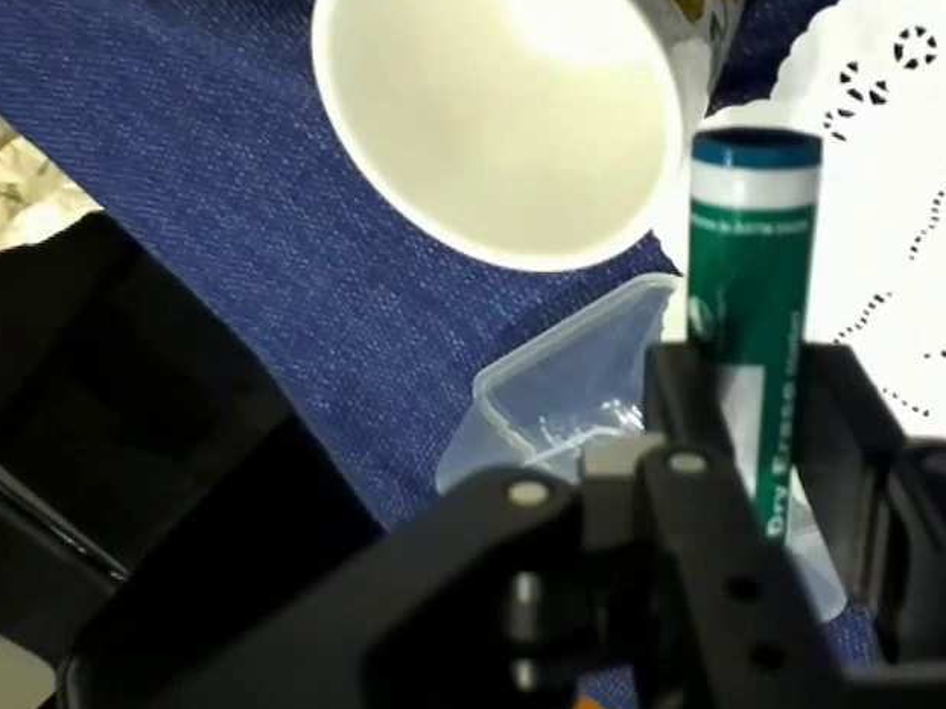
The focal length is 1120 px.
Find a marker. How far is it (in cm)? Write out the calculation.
Position in the image: (756, 163)
Endpoints: (689, 327), (802, 336)
Span in pixels = √((802 − 689)² + (336 − 327)²) = 113 px
Actual span ≈ 1.6 cm
Depth = focal length × actual span ÷ span in pixels = 1120 × 1.6 ÷ 113 = 15.9 cm
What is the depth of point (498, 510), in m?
0.117
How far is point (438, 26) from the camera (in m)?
0.291
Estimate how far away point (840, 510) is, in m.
0.142
